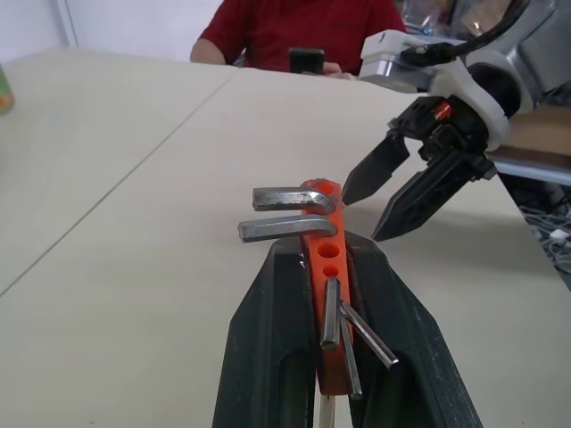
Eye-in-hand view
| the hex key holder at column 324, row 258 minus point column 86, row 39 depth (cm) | -81 |
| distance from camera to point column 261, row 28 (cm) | 92 |
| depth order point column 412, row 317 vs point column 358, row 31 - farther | point column 358, row 31 |
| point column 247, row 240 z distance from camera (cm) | 7 |
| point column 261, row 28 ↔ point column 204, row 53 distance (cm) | 17 |
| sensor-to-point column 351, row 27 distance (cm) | 88 |
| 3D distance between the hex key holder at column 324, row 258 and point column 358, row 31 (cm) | 95 |
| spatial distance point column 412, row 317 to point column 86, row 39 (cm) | 108 |
